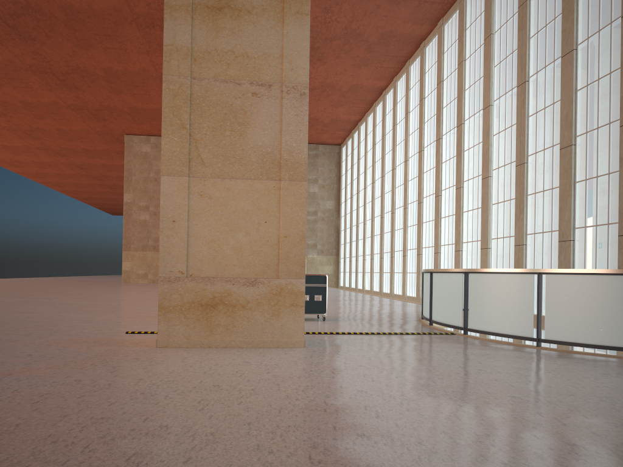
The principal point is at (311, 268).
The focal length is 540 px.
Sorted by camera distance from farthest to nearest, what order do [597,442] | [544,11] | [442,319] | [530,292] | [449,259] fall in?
[449,259] → [544,11] → [442,319] → [530,292] → [597,442]

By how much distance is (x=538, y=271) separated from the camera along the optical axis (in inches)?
473

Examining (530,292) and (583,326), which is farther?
(530,292)

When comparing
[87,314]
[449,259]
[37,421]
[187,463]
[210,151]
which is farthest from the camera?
[449,259]

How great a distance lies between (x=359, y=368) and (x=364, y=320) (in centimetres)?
948

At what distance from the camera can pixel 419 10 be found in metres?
32.1

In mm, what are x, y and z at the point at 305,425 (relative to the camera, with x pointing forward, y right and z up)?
(5599, -60, -1629)

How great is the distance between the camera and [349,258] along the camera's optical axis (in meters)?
59.7

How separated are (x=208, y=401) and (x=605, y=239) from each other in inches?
637

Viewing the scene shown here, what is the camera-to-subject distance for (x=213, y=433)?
527 centimetres

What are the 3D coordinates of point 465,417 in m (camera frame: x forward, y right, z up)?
(6.03, 1.72, -1.66)

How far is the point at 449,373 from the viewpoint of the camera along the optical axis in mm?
8746

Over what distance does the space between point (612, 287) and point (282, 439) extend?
8.71 m

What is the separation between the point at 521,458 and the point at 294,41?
957 cm

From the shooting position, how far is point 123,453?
4650mm

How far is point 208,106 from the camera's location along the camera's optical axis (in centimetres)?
1119

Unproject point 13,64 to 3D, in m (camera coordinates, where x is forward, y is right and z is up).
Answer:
(41.85, -23.19, 15.87)

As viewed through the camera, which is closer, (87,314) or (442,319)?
(442,319)

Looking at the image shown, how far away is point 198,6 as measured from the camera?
11172 mm

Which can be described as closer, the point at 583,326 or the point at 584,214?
the point at 583,326

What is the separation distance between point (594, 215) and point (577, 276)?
8.56 meters

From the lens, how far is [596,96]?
18.6 meters

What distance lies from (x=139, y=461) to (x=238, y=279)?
6.91 meters
